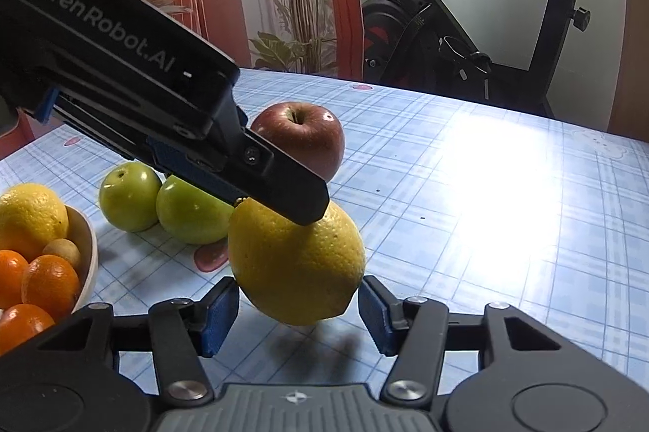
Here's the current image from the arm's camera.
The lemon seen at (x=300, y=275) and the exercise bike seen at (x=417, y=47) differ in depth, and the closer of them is the lemon.
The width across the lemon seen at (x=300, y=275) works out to 5 cm.
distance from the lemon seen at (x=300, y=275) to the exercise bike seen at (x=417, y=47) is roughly 111 cm
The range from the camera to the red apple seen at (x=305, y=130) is 23 cm.
